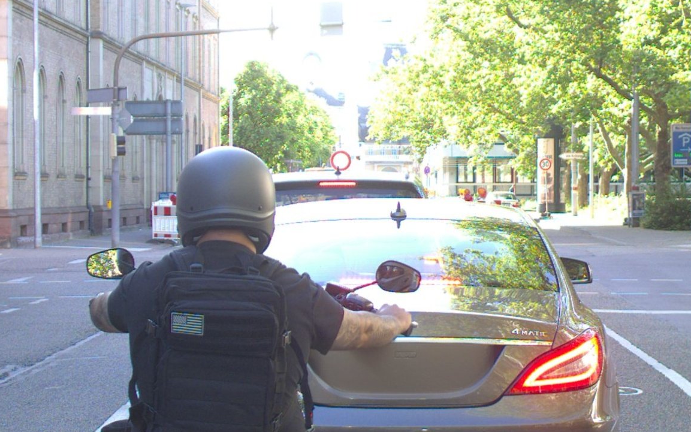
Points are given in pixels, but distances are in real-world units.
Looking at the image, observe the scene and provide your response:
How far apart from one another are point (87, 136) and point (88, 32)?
9.45 feet

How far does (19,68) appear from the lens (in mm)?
48538

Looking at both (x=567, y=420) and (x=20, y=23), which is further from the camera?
(x=20, y=23)

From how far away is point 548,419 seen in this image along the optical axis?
7.96m

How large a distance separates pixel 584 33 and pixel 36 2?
25483 mm

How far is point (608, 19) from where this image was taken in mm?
69622

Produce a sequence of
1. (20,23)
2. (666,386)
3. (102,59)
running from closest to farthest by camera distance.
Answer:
(666,386), (20,23), (102,59)

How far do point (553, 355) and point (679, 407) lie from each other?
6293 millimetres

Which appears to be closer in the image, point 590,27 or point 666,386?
point 666,386

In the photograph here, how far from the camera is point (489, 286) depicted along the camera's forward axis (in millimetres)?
8487

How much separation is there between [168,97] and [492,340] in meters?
57.4

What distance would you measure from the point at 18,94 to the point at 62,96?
5.46m

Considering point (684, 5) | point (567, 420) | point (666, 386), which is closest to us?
point (567, 420)

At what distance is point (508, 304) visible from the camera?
8140 mm

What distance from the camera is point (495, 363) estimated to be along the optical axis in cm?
801

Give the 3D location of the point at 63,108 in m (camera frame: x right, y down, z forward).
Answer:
(-7.41, -2.80, 54.13)

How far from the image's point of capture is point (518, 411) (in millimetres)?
7982

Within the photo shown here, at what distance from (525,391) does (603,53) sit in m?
64.3

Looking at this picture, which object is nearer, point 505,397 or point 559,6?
point 505,397

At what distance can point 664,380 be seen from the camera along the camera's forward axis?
15.9 m

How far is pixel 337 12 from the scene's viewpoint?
51.7 meters

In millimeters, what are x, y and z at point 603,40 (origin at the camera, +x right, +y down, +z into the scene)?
(9107, -6146, 72084)

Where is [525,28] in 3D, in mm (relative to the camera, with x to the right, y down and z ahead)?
(6739, -6970, 76711)
